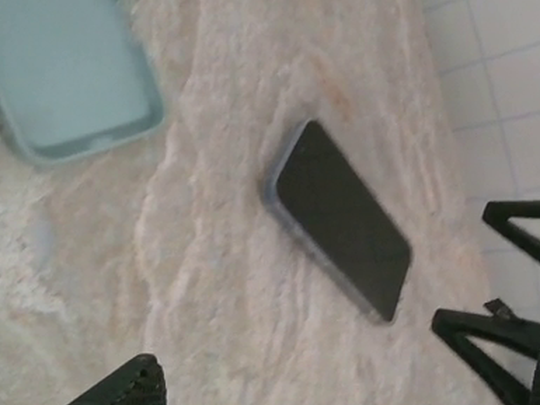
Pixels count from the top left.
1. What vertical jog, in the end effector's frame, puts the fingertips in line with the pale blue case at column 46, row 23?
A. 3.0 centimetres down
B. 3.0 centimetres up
B
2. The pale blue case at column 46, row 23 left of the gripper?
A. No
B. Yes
B
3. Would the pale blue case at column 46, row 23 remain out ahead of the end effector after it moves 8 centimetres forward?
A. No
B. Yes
B
